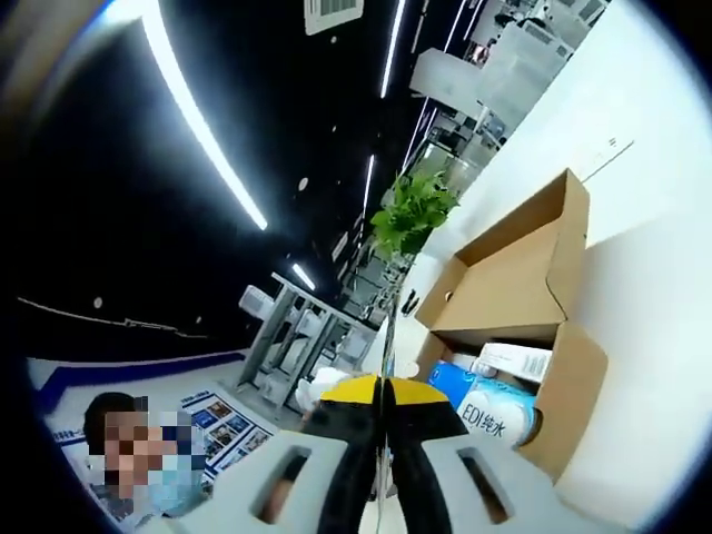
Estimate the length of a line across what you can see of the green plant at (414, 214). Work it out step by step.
Physical size ≈ 17.8 cm
Edges: (393, 196), (432, 230)
Size in pixels = √((432 − 393)² + (230 − 196)²) = 52 px
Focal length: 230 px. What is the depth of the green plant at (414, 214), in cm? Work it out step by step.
Depth = focal length × physical size ÷ size in pixels = 230 × 17.8 ÷ 52 = 78.7 cm
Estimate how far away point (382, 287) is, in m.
5.532
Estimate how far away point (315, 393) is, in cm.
31.2
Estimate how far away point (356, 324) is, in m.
2.400
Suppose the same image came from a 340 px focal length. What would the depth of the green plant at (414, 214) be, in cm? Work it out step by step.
Depth = focal length × physical size ÷ size in pixels = 340 × 17.8 ÷ 52 = 116.4 cm
